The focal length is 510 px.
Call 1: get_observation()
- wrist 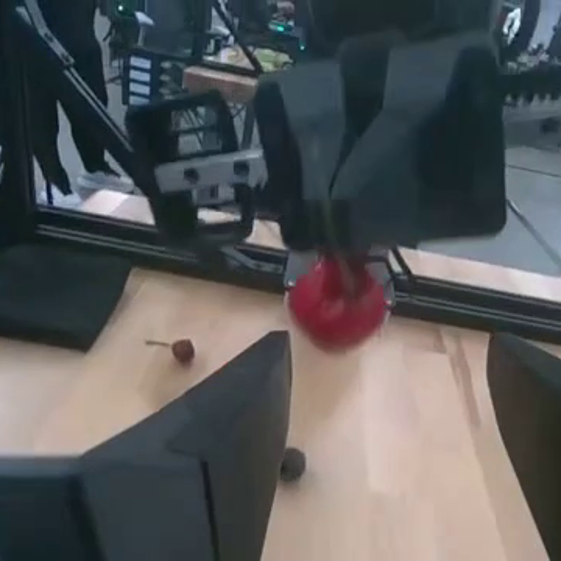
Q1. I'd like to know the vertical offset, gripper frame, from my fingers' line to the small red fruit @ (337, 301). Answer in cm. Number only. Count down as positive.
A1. -0.8

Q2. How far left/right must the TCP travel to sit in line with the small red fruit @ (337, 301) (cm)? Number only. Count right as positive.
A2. -0.9

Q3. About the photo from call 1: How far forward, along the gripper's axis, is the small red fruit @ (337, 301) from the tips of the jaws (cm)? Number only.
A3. 1.6

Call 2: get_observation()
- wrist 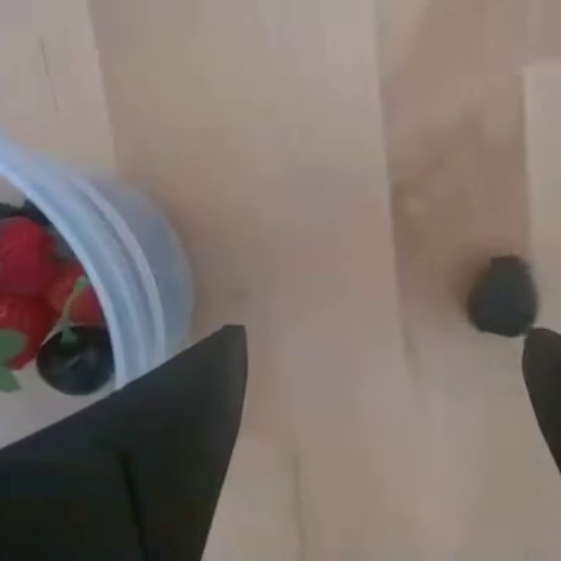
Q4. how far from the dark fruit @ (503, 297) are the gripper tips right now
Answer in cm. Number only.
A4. 8.3

